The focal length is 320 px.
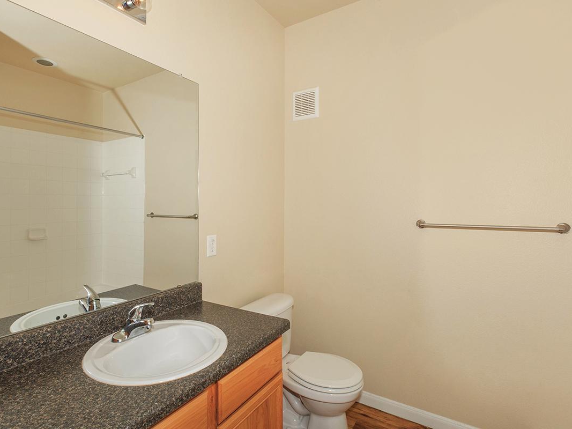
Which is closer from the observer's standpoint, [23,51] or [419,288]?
[23,51]

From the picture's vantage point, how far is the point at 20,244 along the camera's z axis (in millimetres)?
978

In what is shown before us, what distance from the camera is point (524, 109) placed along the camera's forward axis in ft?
5.28

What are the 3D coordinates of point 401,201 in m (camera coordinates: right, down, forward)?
(0.68, -0.08, 1.92)

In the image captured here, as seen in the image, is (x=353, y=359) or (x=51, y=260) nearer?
(x=51, y=260)

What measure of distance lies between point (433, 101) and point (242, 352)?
1654mm

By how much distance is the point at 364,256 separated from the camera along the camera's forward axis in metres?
2.03

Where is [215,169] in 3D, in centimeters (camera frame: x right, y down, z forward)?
(-38, -24, 171)

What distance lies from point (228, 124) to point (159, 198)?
60 centimetres

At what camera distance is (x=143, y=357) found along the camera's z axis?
111 centimetres

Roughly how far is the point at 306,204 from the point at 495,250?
44.1 inches

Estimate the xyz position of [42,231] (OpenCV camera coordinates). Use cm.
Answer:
(-81, 6, 103)

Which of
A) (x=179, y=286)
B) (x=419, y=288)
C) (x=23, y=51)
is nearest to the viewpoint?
(x=23, y=51)

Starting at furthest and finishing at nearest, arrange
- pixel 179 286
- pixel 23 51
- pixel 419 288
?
pixel 419 288 → pixel 179 286 → pixel 23 51

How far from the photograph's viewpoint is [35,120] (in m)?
1.01

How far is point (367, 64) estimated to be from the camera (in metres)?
2.00

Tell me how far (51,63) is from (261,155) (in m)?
1.20

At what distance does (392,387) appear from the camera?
1.97 meters

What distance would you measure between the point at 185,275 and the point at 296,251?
3.11 feet

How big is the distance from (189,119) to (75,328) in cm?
102

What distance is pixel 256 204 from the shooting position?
6.67ft

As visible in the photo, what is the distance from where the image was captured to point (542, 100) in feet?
5.16

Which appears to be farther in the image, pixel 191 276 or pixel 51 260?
pixel 191 276
